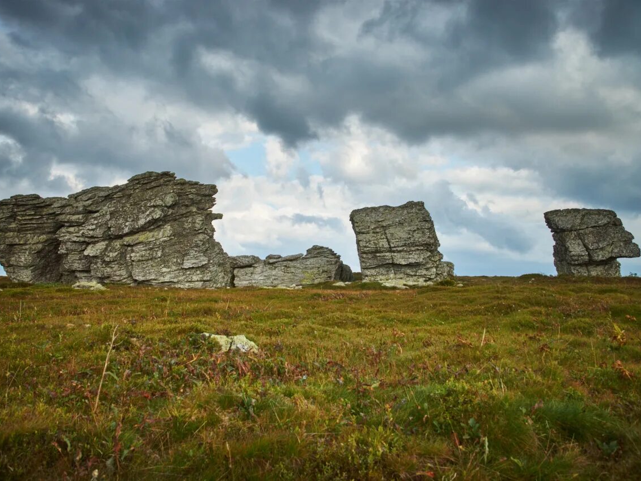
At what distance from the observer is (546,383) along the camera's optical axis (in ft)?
25.1

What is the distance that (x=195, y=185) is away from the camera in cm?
5567

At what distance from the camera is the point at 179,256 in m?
51.6

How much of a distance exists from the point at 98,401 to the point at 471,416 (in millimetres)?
5862

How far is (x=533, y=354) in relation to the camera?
35.1ft

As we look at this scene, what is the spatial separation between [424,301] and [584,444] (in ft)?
67.1

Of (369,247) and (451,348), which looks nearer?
(451,348)

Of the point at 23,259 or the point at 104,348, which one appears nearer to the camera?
the point at 104,348

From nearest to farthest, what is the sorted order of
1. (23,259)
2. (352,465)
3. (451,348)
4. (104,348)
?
(352,465) < (104,348) < (451,348) < (23,259)

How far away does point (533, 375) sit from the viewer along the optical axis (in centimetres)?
800

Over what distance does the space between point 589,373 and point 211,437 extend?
28.3 feet

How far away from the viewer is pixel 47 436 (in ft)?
14.6

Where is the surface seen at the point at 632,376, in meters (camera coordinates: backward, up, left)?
(-8.14, -2.93, -6.69)

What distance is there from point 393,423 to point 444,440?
702mm

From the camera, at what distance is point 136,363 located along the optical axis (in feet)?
27.5

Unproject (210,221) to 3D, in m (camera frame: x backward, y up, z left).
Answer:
(-56.02, 2.92, 17.06)

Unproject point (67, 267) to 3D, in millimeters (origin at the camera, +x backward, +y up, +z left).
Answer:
(-52429, -3978, 36933)

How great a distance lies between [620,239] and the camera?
51.0 meters

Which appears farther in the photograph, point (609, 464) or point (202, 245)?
point (202, 245)

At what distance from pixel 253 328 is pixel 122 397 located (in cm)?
928

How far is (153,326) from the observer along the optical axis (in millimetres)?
13026

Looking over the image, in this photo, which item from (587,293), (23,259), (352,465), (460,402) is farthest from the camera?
(23,259)

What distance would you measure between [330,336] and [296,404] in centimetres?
840
